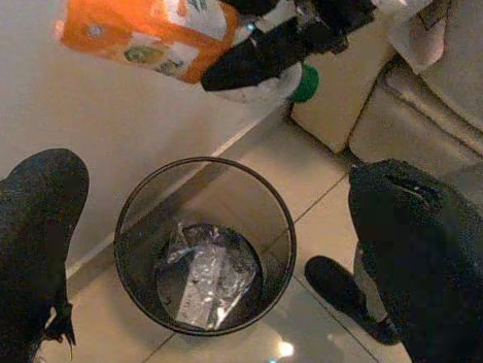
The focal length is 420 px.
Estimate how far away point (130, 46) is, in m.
0.235
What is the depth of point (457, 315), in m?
0.063
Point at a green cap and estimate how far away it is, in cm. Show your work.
Location: (307, 81)
Edges: (302, 102), (313, 66)
Size in the image = √((313 - 302)² + (102 - 66)²) = 38 px
Real size ≈ 2.6 cm
Depth = focal length · real size / size in the image = 420 · 2.6 / 38 = 28.7 cm
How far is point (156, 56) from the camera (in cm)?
24.3
